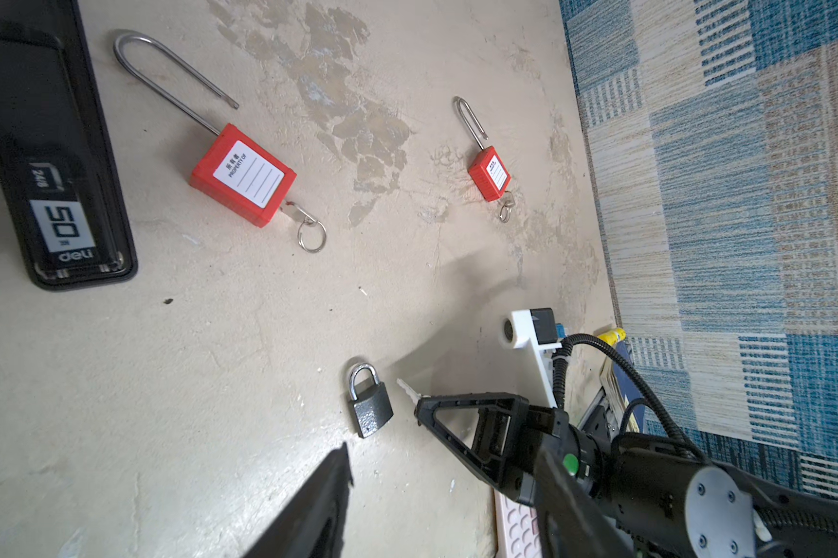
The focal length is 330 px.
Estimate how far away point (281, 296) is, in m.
0.228
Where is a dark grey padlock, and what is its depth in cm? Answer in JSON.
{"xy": [369, 404], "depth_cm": 25.6}
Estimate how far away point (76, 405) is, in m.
0.159
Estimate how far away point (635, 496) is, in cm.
22.8
